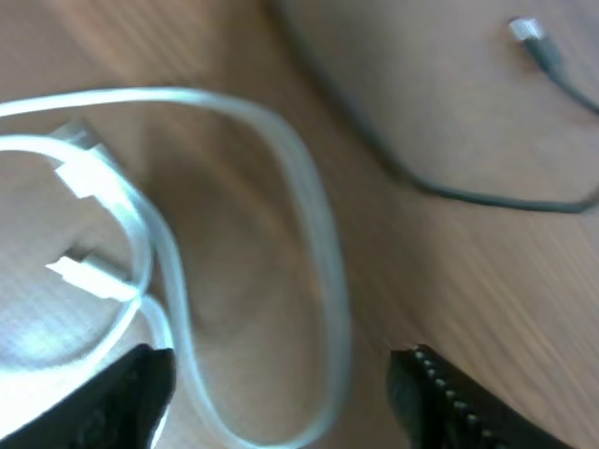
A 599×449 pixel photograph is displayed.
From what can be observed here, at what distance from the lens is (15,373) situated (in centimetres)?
14.2

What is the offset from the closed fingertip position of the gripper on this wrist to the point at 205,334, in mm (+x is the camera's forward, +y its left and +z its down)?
(73, 35, 12)

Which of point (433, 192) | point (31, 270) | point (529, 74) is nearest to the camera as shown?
point (31, 270)

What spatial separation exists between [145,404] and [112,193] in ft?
0.305

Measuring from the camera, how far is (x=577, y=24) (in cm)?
25.5

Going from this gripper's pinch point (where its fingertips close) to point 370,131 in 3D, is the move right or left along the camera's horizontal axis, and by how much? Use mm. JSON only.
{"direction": "right", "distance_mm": 39}

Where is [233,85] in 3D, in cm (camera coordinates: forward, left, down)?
(17.4, 2.8, -6.0)

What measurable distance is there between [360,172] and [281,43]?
6.9 cm

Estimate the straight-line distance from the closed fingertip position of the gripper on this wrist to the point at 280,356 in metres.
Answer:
0.088

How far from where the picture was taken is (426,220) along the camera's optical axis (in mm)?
210

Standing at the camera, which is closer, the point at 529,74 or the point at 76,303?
the point at 76,303

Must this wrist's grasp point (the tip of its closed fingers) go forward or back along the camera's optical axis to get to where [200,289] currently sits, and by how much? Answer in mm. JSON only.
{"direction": "forward", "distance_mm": 72}

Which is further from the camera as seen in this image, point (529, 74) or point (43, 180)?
point (529, 74)

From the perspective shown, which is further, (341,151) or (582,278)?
(582,278)

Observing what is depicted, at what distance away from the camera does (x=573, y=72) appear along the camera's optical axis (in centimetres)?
25.3

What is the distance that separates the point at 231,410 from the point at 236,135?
0.388 ft

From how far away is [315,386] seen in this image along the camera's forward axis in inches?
7.32

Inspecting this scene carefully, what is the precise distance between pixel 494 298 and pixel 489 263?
0.064ft

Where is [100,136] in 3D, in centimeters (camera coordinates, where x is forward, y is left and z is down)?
(15.4, 7.7, -3.4)

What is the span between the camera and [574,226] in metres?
0.251

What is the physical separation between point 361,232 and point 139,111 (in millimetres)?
112

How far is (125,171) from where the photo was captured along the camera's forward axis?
157 millimetres

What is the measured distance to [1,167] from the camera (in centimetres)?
14.1

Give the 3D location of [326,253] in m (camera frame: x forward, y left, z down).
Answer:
(0.189, -0.012, 0.014)

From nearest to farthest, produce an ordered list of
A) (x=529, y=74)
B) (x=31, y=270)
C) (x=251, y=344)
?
(x=31, y=270)
(x=251, y=344)
(x=529, y=74)

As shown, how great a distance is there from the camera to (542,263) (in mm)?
241

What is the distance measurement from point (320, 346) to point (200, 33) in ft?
0.483
